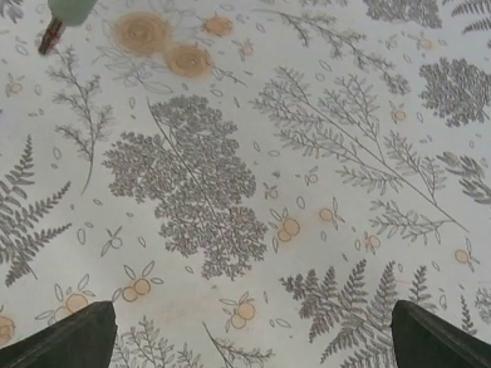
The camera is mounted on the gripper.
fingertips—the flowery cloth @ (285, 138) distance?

about 20.1 centimetres

